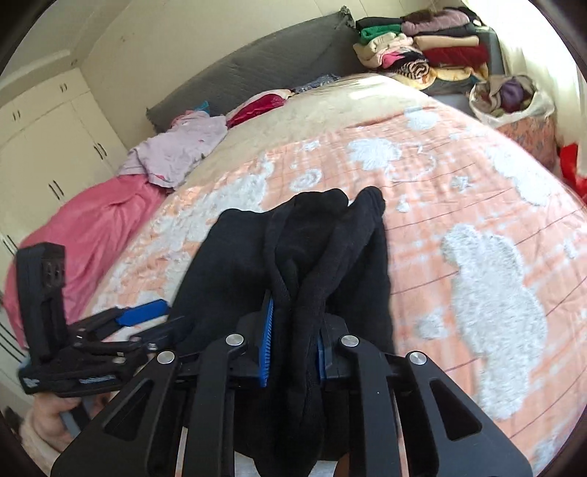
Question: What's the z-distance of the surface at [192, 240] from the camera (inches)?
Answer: About 16.0 in.

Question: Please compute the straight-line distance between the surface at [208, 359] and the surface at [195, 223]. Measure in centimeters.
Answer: About 43.7 cm.

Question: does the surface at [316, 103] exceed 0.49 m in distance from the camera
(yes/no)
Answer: Yes.

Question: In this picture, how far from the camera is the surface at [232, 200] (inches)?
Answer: About 17.6 in.

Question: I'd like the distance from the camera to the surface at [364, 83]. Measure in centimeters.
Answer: About 89.9 cm.

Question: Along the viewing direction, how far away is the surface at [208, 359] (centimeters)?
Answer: About 6.4 cm.

